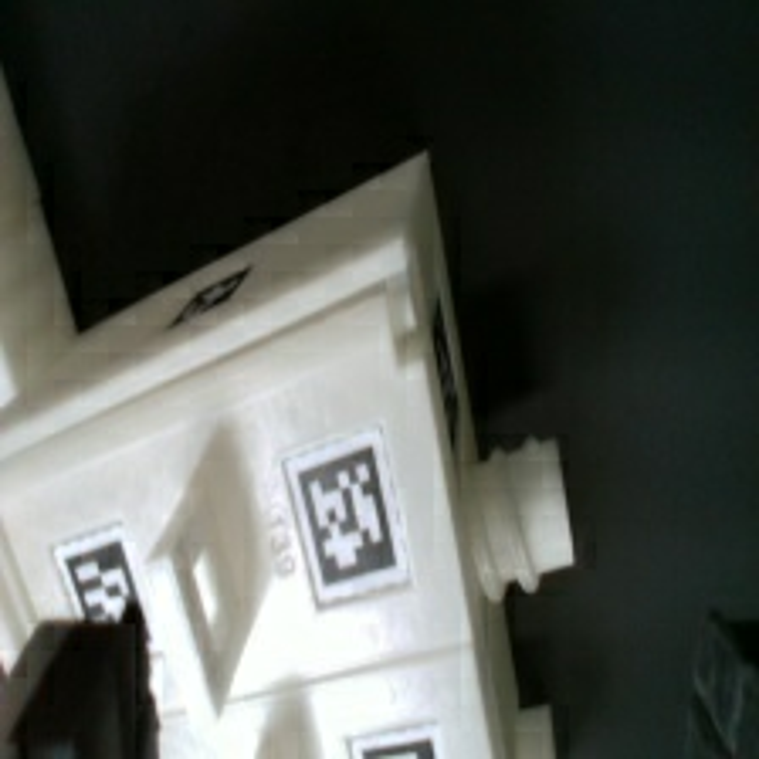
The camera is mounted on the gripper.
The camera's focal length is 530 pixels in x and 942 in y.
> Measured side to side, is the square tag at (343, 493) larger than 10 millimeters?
yes
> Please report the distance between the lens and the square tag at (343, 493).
131 millimeters
